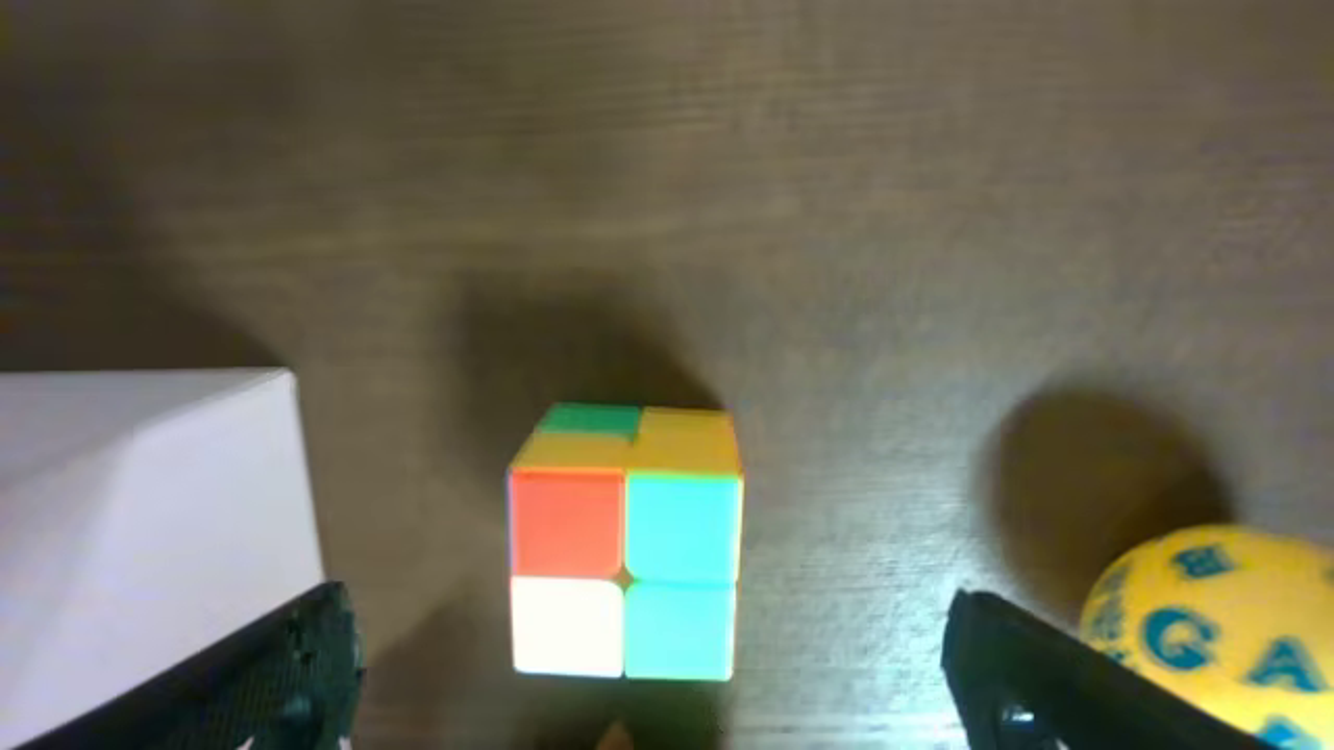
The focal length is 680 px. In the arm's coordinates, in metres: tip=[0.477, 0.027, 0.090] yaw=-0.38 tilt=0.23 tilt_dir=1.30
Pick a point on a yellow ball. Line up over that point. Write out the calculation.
Yellow ball: pixel (1212, 603)
Going straight down, the gripper lands at: (667, 493)
Gap right in the picture ≈ 0.121 m
Gap up in the picture ≈ -0.026 m
Picture right, in the arm's axes = (cos(yaw), sin(yaw)) = (cos(-0.38), sin(-0.38)) = (0.929, -0.371)
Picture up, in the arm's axes = (-sin(yaw), cos(yaw)) = (0.371, 0.929)
Move = gap right × picture right + gap up × picture up = 0.121 × (0.929, -0.371) + (-0.026) × (0.371, 0.929) = (0.103, -0.069) m
New position = tip + move = (0.477, 0.027) + (0.103, -0.069) = (0.580, -0.042) m
Length of the move = √(0.103² + (-0.069)²) = 0.124 m
Already lined up (within 0.02 m)? 0.124 ≥ 0.02, so no
